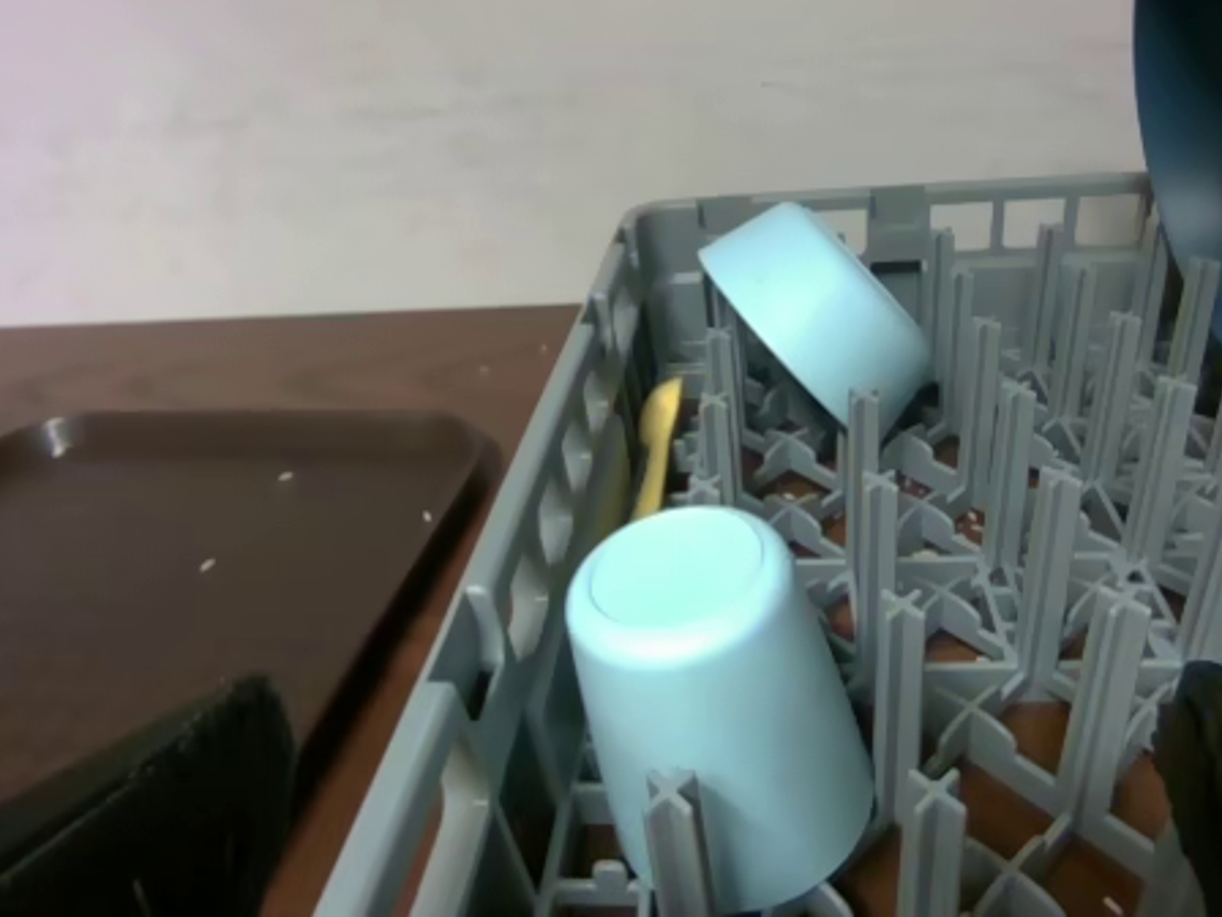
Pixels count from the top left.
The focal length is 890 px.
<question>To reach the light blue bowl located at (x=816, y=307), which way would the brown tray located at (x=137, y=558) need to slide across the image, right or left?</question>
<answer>right</answer>
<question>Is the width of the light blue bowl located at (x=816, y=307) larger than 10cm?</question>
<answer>no</answer>
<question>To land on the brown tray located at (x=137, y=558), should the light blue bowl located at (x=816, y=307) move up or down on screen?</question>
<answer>down</answer>
